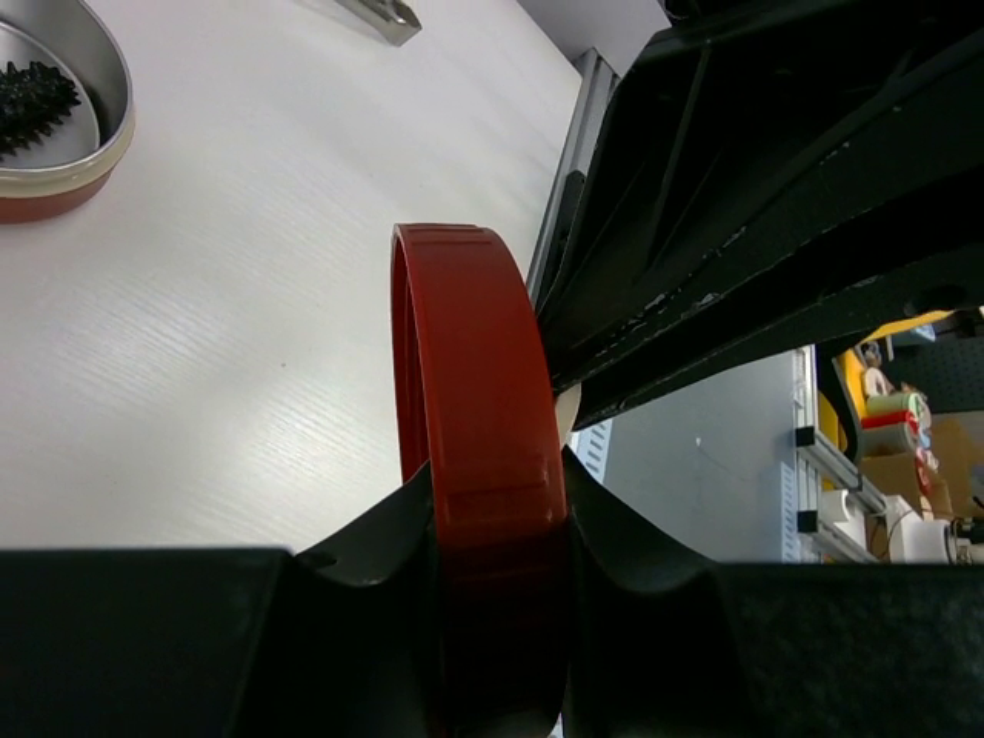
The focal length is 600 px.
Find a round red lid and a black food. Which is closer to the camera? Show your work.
Round red lid: at (469, 354), depth ≈ 9.2 cm
Black food: at (34, 93), depth ≈ 27.7 cm
Comparison: 9.2 < 27.7
Closer: round red lid
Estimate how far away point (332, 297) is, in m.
0.393
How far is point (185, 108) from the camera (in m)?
0.354
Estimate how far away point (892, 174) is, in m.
0.092
